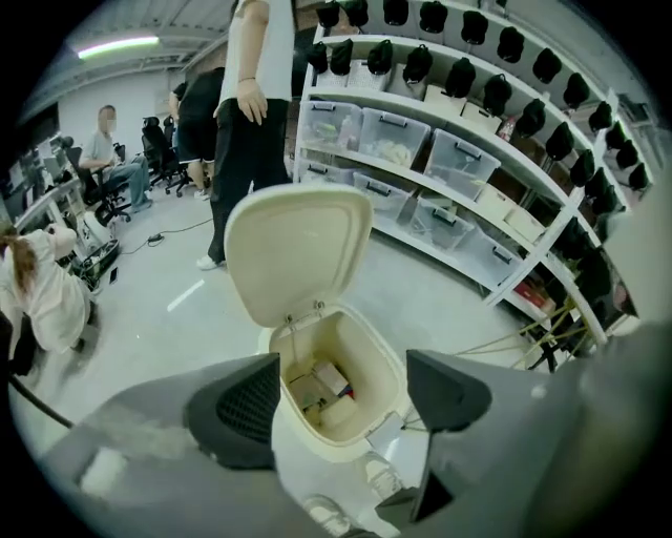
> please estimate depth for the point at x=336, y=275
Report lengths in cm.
26.9 centimetres
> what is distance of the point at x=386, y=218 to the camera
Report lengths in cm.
115.8 centimetres
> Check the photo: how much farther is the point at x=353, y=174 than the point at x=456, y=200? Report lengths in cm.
19.5 centimetres
